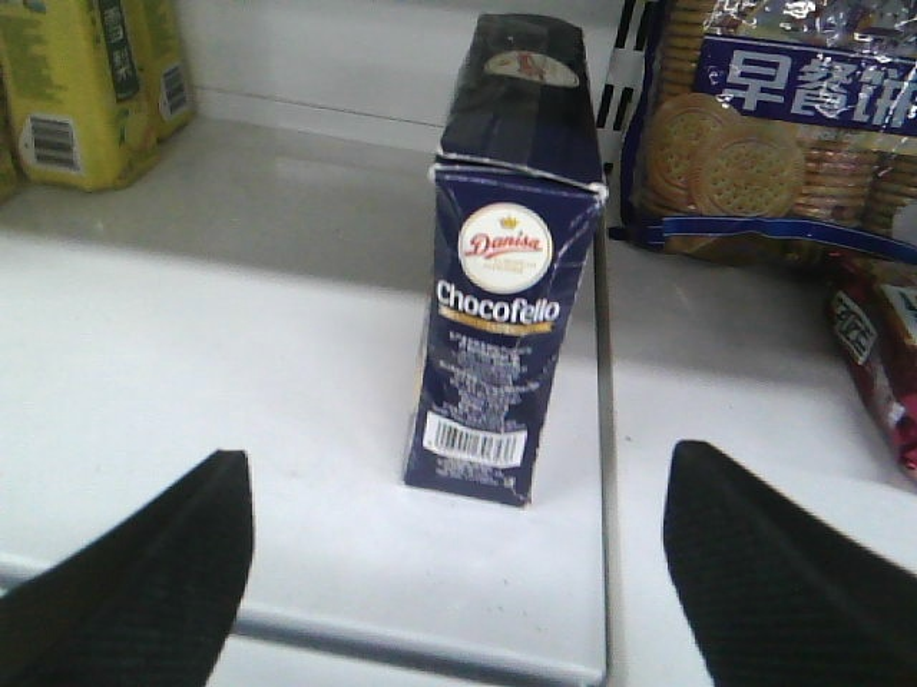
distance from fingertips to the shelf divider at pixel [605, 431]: 0.17 meters
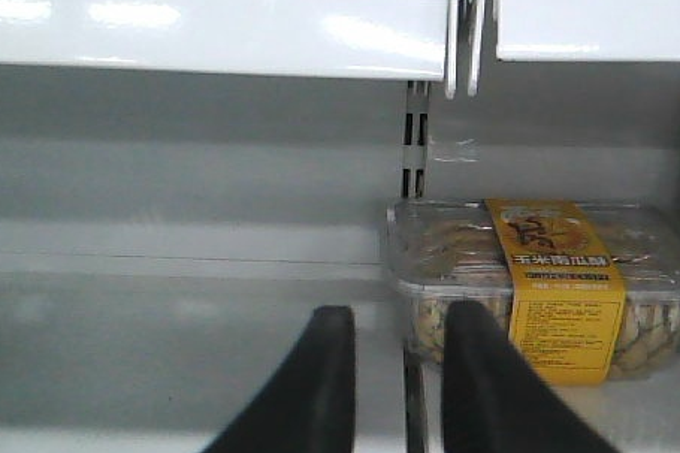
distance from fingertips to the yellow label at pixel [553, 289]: 0.38 meters
